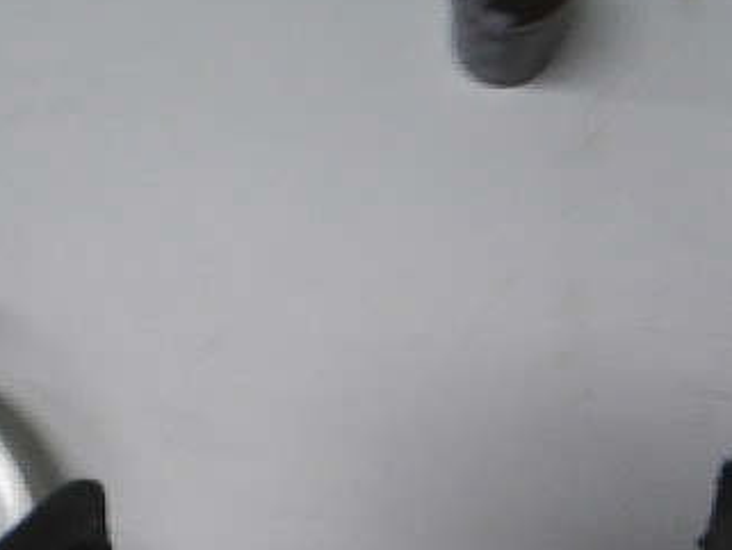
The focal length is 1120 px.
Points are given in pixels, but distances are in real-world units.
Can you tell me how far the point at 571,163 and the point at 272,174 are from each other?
0.079m

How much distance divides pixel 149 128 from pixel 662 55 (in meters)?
0.138

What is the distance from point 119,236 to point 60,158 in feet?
0.088

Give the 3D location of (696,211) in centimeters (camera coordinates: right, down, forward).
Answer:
(8.6, -1.7, 28.8)

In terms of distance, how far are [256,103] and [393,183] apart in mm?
43

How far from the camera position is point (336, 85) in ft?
0.983

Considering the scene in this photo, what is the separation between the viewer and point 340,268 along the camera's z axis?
292 mm

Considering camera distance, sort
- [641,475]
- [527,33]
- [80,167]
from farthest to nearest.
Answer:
[80,167]
[641,475]
[527,33]

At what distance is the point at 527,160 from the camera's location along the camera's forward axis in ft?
0.961

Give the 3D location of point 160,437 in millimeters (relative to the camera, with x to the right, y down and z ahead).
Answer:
(-52, 41, 289)

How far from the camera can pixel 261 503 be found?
284mm

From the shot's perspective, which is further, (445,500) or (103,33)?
(103,33)

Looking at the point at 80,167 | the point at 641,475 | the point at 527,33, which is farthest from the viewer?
the point at 80,167

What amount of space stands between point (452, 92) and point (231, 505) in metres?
0.121

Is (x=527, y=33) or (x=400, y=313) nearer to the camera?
(x=527, y=33)

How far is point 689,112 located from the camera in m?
0.291

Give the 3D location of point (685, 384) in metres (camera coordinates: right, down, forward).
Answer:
(0.081, 0.028, 0.282)

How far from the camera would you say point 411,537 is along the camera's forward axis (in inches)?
11.05

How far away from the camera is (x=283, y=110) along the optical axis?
30.0 centimetres

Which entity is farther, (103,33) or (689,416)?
(103,33)

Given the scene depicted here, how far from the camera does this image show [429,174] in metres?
0.294

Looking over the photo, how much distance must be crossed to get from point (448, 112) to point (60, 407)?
12.6 cm

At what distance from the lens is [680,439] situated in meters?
0.280
